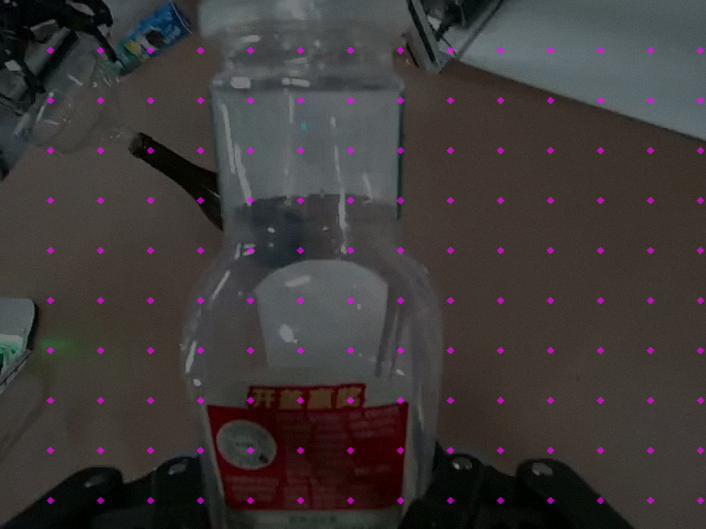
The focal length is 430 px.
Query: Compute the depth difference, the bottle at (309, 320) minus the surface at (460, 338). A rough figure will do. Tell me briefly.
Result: Just about -0.43 m.
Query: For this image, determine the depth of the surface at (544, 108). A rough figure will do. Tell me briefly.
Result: It's about 0.59 m away.
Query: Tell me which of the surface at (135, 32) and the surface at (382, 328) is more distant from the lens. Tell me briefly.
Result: It would be the surface at (135, 32).
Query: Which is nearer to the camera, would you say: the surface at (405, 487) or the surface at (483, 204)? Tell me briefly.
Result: Going with the surface at (405, 487).
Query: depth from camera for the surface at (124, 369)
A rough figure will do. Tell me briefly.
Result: Maybe 0.81 m.
